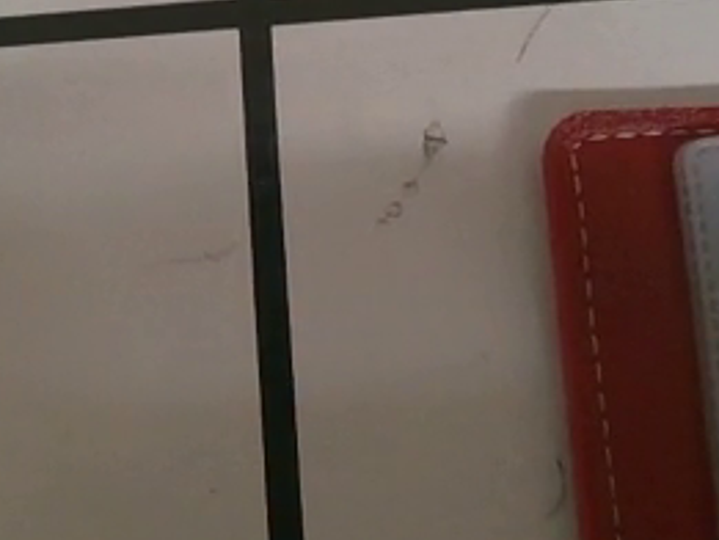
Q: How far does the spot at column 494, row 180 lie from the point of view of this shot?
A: Around 12.8 centimetres.
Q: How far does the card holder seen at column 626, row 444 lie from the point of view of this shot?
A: Around 12.2 centimetres.
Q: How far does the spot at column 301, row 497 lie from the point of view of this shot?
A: Around 12.5 centimetres.
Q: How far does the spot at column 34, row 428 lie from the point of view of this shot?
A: Around 12.5 centimetres.
